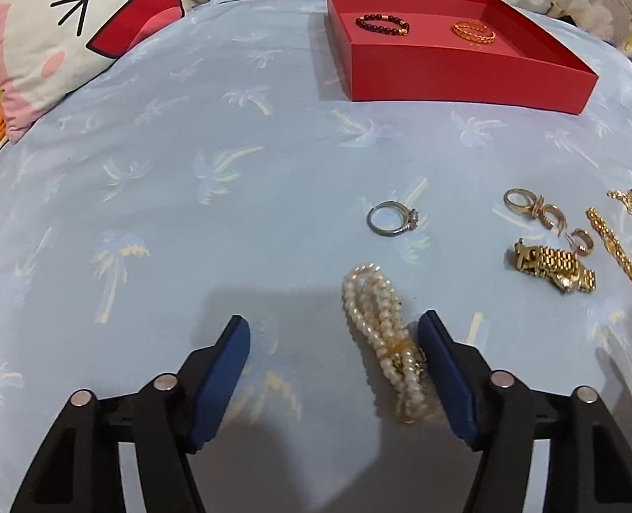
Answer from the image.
From the camera, how far is the spot at pixel (573, 160)? Give it in centimetres. Answer: approximately 17.2 centimeters
Depth estimate for the spot at pixel (197, 273), please. Give it in centimetres. Answer: approximately 14.2 centimeters
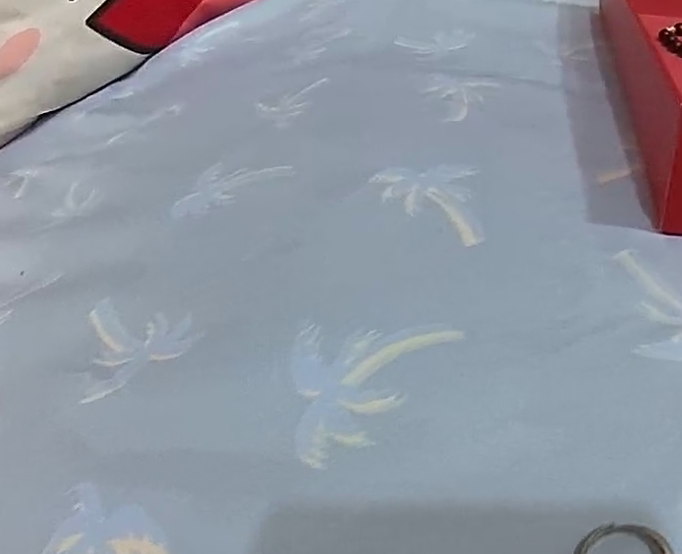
From the camera, how far is the spot at pixel (511, 302)? Give it in centimetres. Answer: approximately 16.6 centimeters
Depth estimate for the spot at pixel (111, 85), please. Give it in centimetres. Answer: approximately 42.1 centimeters
